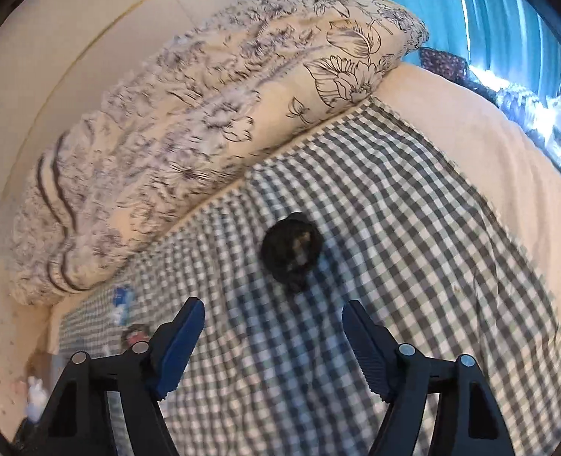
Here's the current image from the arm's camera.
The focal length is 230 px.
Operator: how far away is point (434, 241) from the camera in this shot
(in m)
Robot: Its depth is about 0.188 metres.
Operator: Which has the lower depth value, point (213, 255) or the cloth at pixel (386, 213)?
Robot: The cloth at pixel (386, 213) is the nearer one.
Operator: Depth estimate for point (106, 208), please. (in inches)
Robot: It's about 16.4 inches away.
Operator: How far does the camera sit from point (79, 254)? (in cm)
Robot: It's roughly 40.7 centimetres from the lens.
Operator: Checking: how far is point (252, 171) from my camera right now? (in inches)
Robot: Roughly 13.3 inches.
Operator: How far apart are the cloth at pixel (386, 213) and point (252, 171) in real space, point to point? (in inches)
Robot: Best guess: 7.9 inches.
